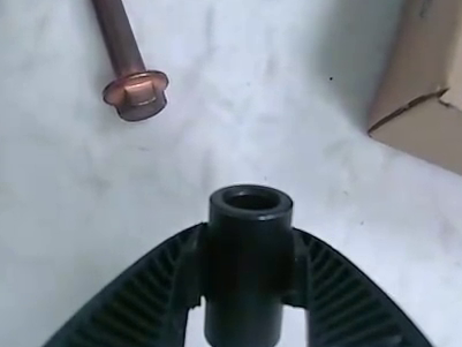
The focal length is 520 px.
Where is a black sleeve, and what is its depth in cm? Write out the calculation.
Position in the image: (249, 273)
Opposite edges: (198, 270), (295, 270)
Span in pixels = 295 - 198 = 97 px
Real span ~ 2.3 cm
Depth = focal length * real span / span in pixels = 520 * 2.3 / 97 = 12.3 cm
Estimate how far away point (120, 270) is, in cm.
16.1
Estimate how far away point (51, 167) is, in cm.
16.4
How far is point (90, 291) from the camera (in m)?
0.159
